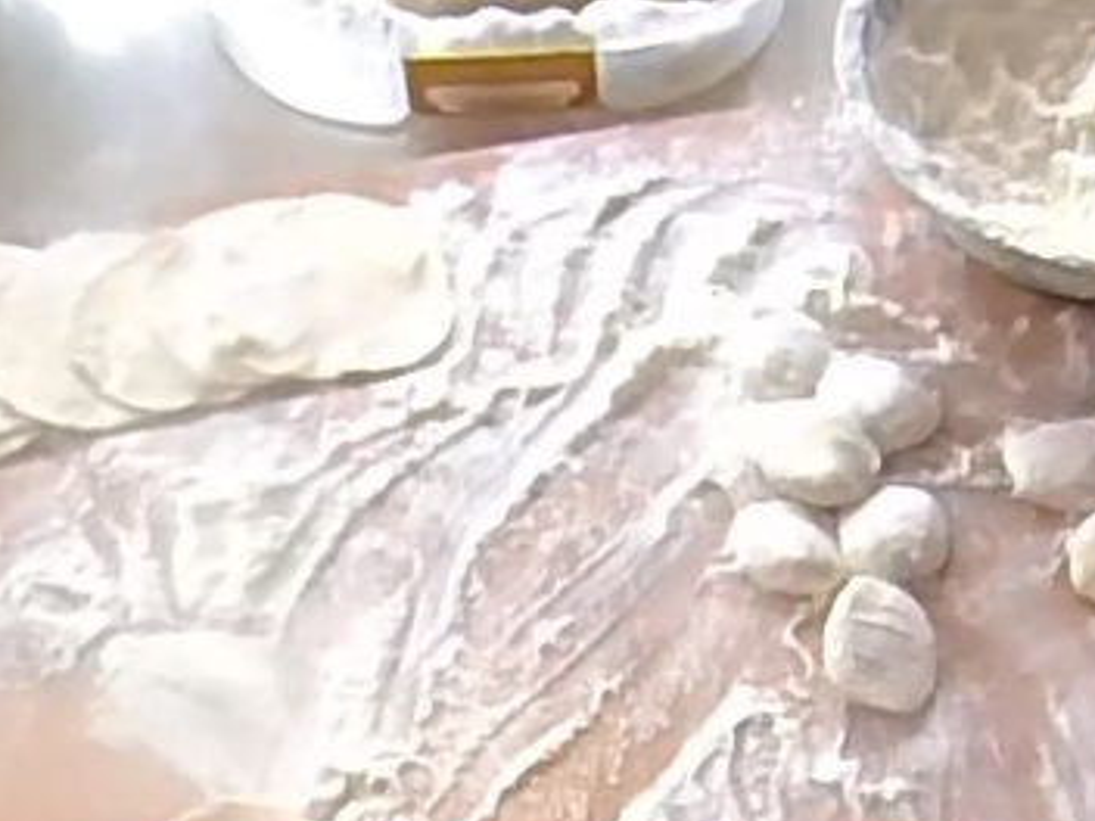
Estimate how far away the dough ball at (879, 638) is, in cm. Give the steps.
Edge pixels: (878, 578), (878, 714)
Real size ≈ 3.7 cm
Size in pixels = 714 - 578 = 136 px
Focal length ≈ 1770 px
Distance = focal length * real size / size in pixels = 1770 * 3.7 / 136 = 48.2 cm
